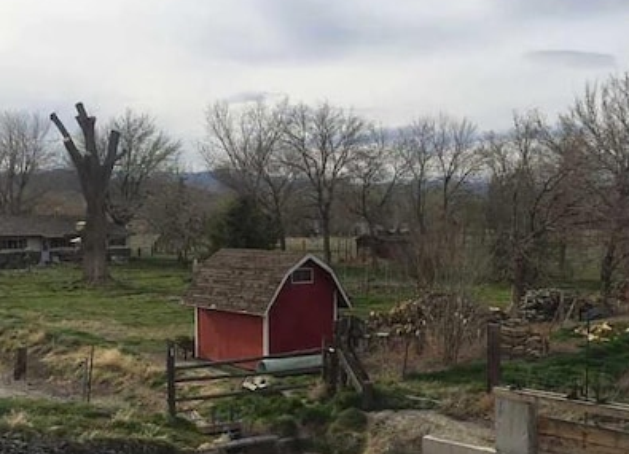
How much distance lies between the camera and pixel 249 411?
48.5 feet

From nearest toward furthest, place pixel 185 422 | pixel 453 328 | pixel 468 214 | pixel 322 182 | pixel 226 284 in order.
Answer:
pixel 185 422, pixel 453 328, pixel 226 284, pixel 468 214, pixel 322 182

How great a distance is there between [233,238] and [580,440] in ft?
94.4

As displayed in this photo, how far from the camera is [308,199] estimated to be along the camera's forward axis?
53270 mm

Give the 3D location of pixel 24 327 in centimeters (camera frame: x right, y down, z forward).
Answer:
(-871, 302, 2505)

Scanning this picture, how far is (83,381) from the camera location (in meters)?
18.3

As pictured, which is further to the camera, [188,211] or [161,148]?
[161,148]

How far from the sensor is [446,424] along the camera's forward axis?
1342 centimetres

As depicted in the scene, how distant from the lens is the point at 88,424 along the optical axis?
13311 millimetres

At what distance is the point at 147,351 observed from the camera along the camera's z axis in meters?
21.4

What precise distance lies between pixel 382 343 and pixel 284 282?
2.83 metres

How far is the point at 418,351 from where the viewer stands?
1872 centimetres

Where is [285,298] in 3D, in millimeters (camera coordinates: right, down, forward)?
(-697, 1745, 20256)

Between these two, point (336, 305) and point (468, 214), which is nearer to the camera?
point (336, 305)

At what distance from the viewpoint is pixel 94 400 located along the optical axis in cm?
1648

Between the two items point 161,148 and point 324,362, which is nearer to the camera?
point 324,362

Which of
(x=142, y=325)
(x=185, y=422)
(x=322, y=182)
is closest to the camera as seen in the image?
(x=185, y=422)

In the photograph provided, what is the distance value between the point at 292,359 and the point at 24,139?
68.4 meters

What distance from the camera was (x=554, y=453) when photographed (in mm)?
11225

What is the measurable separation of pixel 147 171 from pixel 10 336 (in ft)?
154

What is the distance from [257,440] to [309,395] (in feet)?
7.11

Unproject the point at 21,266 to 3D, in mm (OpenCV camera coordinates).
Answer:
(-19634, 2681, 56030)

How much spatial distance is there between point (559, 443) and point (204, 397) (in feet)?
21.1
